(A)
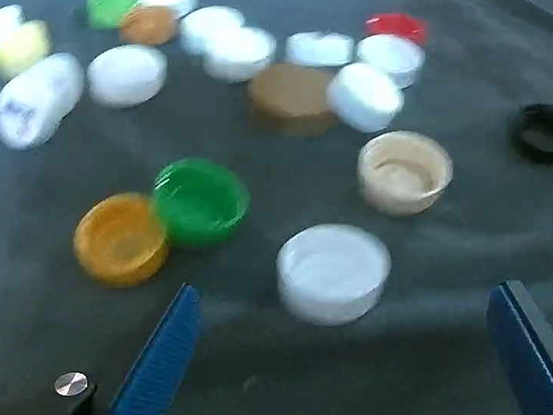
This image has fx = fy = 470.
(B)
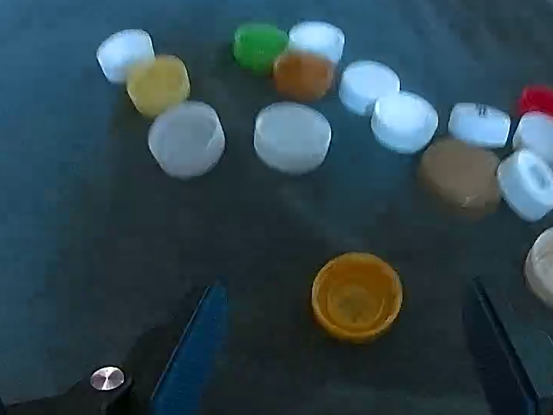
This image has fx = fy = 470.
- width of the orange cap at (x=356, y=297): 3.0 cm
